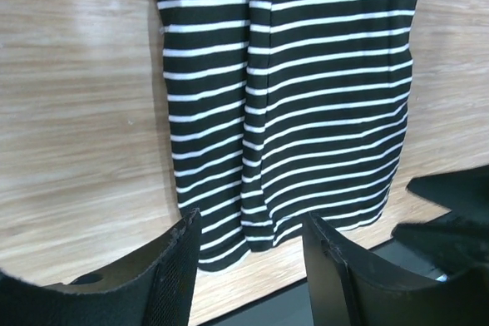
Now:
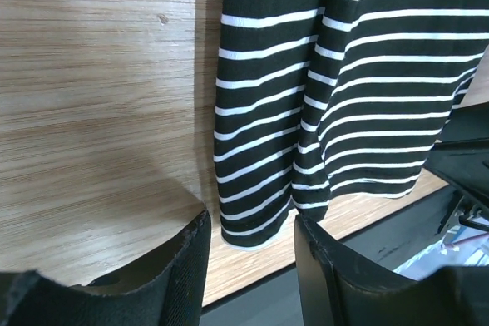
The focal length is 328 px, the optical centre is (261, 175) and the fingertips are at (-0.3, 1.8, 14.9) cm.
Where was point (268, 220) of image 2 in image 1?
[227, 251]
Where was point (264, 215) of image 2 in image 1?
[223, 247]
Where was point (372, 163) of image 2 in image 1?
[314, 196]
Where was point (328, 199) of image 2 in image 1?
[272, 233]
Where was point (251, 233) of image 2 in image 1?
[213, 260]
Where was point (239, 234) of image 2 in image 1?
[204, 262]
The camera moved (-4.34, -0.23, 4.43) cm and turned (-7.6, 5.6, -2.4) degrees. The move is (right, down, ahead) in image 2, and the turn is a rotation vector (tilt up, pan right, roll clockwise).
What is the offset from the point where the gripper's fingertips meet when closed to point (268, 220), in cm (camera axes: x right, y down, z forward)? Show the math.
Match in image 1: (227, 251)
Lens distortion: small
Corrected for the turn = (227, 251) rotated by (7.6, -5.6, 2.4) degrees = (193, 205)
Shift in x = 193 − 268 = -75 px
Pixels from centre = 193 − 261 = -68 px
Depth = (focal length × move right − pixels from centre × move ahead) ÷ shift = (328 × (-4.34) − (-68) × 4.43) ÷ (-75) = (-1423.52 − (-301.24)) ÷ (-75) = -1122.28 ÷ (-75) = 15.0 cm
Right of the camera = (x − centre x) × depth ÷ focal length = (268 − 261) × 15.0 ÷ 328 = 0.3 cm
Down from the camera = (y − centre y) × depth ÷ focal length = (220 − 175) × 15.0 ÷ 328 = 2.1 cm
Offset = (right, down, depth) − fingertips = (0.3, 2.1, 15.0) − (-0.3, 1.8, 14.9) = (0.6, 0.3, 0.1) cm
Would closing now pinch that exact spot? yes
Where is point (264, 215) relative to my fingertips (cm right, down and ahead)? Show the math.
Match in image 1: (223, 247)
Lens distortion: small
Corrected for the turn = (223, 247) rotated by (7.6, -5.6, 2.4) degrees = (189, 201)
Shift in x = 189 − 264 = -75 px
Pixels from centre = 189 − 261 = -72 px
Depth = (focal length × move right − pixels from centre × move ahead) ÷ shift = (328 × (-4.34) − (-72) × 4.43) ÷ (-75) = (-1423.52 − (-318.96)) ÷ (-75) = -1104.56 ÷ (-75) = 14.7 cm
Right of the camera = (x − centre x) × depth ÷ focal length = (264 − 261) × 14.7 ÷ 328 = 0.1 cm
Down from the camera = (y − centre y) × depth ÷ focal length = (215 − 175) × 14.7 ÷ 328 = 1.8 cm
Offset = (right, down, depth) − fingertips = (0.1, 1.8, 14.7) − (-0.3, 1.8, 14.9) = (0.4, 0.0, -0.2) cm
Would closing now pinch that exact spot? yes
